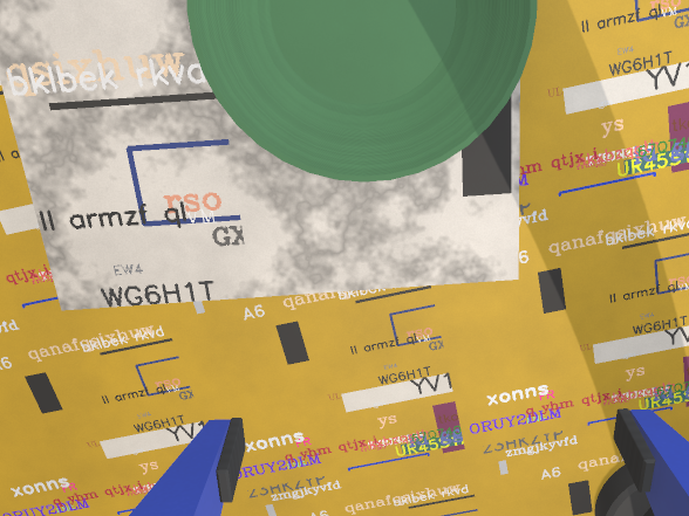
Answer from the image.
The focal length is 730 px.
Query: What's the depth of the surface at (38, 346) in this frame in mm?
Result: 438 millimeters.
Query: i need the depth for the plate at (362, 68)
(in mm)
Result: 366 millimeters.
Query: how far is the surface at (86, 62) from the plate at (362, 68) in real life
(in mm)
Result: 138 millimeters.
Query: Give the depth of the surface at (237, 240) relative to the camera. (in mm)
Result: 407 millimeters.
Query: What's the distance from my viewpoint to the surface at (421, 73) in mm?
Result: 366 millimeters.
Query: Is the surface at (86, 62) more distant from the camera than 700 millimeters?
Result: Nope.
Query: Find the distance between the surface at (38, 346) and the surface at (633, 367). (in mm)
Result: 356 millimeters.
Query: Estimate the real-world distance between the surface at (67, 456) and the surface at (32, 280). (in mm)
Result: 122 millimeters.
